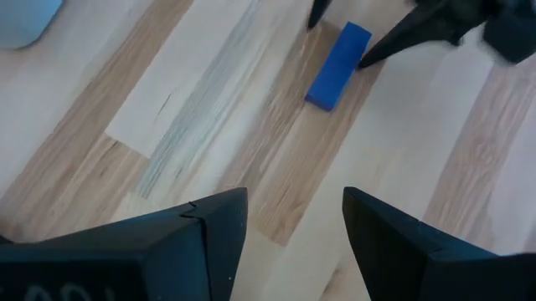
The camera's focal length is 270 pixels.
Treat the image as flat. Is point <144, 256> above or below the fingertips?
below

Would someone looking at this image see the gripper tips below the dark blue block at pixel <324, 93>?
yes

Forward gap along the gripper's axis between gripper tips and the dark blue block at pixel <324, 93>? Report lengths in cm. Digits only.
13.4

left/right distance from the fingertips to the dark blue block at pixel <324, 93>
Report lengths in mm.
34 to the right

